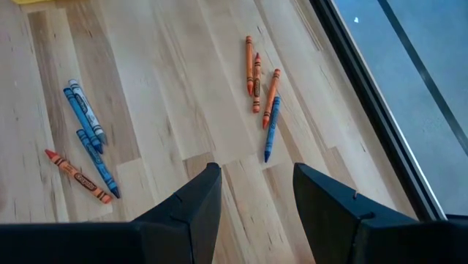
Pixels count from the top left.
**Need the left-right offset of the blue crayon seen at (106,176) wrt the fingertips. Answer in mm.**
160 millimetres left

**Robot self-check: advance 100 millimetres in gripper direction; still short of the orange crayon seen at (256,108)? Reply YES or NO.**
YES

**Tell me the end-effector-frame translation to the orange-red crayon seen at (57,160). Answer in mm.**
213 millimetres left, then 66 millimetres down, then 138 millimetres forward

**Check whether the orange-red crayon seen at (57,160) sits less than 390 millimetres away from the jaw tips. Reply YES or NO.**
YES

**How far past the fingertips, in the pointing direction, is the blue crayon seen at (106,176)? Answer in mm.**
135 millimetres

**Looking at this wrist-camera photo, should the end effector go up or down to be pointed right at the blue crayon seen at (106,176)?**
down

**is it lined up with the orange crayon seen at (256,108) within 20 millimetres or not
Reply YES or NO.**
NO

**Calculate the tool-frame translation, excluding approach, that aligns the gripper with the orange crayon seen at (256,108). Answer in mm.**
13 millimetres right, then 28 millimetres down

